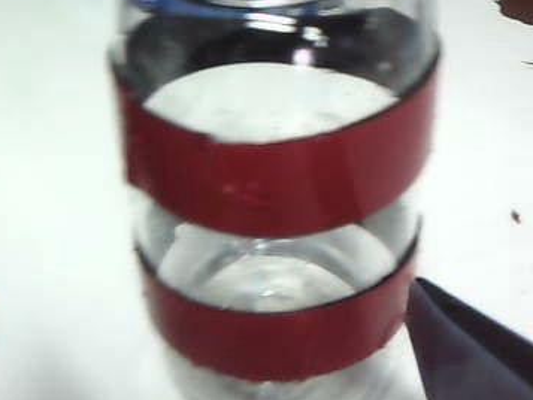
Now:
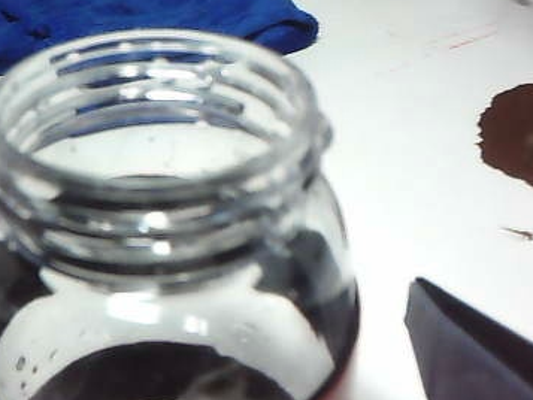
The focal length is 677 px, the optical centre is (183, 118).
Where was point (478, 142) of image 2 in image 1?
[497, 0]
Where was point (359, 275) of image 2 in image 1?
hidden
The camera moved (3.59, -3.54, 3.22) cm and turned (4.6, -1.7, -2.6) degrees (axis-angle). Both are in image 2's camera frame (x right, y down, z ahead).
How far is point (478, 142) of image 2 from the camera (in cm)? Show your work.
Same point in image 1: (497, 0)
Lens distortion: small
With the camera's turn undone = (497, 0) rotated by (-4.6, 1.7, 2.6) degrees = (522, 69)
Shift in y = 69 − 142 = -73 px
Pixels from centre = 69 − 118 = -49 px
Depth = (focal length × move down − pixels from centre × move ahead) / shift = (677 × (-3.54) − (-49) × 3.22) / (-73) = (-2396.58 − (-157.78)) / (-73) = -2238.8 / (-73) = 30.7 cm
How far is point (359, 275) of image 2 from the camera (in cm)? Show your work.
Same point in image 1: hidden, so can't triangulate
Depth by eye ≈ 24.6 cm
